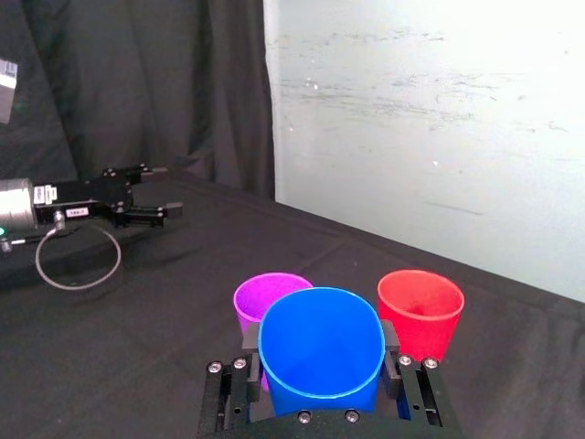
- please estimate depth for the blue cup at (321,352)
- approximately 18.9 cm
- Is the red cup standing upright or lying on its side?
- The red cup is standing upright.
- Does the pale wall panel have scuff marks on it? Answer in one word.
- Yes
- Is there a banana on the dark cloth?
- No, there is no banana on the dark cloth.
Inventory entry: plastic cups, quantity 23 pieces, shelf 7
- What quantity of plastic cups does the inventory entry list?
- The inventory entry lists 23 pieces.
